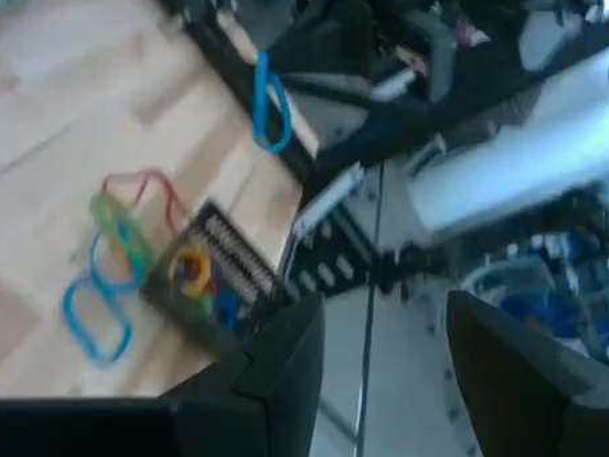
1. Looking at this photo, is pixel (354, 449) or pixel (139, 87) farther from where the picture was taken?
pixel (354, 449)
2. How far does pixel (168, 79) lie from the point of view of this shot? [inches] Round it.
22
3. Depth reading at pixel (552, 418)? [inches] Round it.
2
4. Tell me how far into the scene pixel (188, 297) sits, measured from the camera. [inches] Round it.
15
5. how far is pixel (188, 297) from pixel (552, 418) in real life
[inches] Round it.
14
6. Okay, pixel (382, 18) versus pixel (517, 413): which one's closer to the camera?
pixel (517, 413)
